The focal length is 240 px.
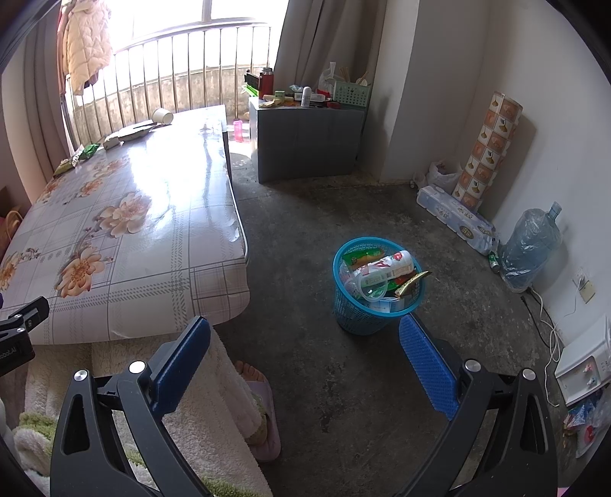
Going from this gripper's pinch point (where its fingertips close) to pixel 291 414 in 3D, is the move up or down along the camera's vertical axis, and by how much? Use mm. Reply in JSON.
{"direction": "down", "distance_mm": 389}

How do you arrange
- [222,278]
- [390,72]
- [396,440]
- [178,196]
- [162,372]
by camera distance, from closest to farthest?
[162,372], [222,278], [178,196], [396,440], [390,72]

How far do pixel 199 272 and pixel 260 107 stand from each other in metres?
1.00

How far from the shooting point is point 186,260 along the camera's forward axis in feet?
0.73

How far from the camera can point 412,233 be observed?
1.04 metres

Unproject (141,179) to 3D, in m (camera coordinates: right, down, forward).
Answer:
(-0.295, -0.134, 0.335)

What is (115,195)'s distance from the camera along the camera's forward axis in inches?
11.91

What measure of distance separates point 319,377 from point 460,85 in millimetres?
1626

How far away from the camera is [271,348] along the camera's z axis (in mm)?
642

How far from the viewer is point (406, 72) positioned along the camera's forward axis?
2.678 ft

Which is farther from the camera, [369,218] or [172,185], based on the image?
[369,218]

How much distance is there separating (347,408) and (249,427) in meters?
0.29

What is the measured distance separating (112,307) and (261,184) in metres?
1.11

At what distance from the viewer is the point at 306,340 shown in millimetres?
668

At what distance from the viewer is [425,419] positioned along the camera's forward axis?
494 millimetres

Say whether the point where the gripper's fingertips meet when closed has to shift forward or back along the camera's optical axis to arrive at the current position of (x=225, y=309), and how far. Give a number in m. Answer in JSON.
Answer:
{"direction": "forward", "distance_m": 0.084}

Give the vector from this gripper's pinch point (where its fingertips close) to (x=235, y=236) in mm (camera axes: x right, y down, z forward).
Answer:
(-77, -55, 122)

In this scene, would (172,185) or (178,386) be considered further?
(172,185)

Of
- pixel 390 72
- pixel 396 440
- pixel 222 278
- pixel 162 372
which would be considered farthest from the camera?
pixel 390 72

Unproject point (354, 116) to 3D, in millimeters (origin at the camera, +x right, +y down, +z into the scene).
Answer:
(263, -704, 1046)

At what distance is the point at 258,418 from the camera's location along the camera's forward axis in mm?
390

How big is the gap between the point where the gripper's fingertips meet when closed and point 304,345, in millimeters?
578

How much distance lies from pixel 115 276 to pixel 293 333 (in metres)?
0.56

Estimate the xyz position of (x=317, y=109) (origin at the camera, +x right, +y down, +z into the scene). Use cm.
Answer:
(6.7, -68.7, 97.7)

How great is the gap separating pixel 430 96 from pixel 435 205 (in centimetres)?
62.3

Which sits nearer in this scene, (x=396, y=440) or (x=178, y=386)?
(x=178, y=386)

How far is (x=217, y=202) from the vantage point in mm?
290
